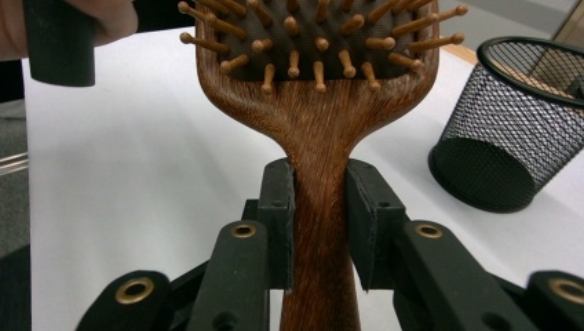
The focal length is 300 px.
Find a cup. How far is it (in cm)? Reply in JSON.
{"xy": [514, 124], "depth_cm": 18.0}
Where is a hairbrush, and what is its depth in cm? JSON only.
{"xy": [313, 117], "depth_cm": 8.5}
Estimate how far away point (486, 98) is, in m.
0.189
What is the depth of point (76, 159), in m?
0.232
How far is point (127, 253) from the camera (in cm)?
18.2
